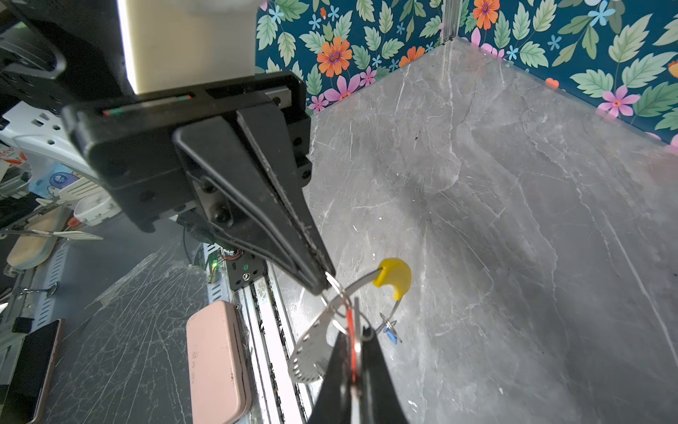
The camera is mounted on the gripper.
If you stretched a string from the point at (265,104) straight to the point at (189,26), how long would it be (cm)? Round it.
4 cm
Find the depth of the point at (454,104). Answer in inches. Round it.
23 in
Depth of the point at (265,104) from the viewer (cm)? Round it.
12 cm
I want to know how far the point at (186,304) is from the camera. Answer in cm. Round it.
44 cm
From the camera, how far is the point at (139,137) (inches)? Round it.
3 in
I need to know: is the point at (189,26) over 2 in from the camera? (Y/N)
Y
